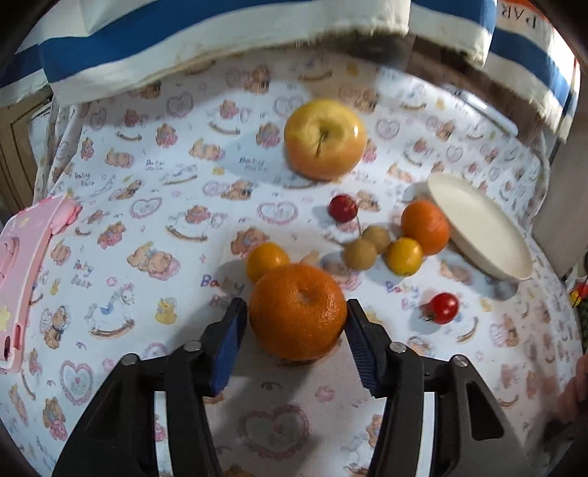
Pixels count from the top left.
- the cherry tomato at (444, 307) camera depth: 13 cm
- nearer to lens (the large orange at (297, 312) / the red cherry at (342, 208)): the large orange
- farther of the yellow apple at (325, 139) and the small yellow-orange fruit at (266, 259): the yellow apple
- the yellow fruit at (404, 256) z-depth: 15 cm
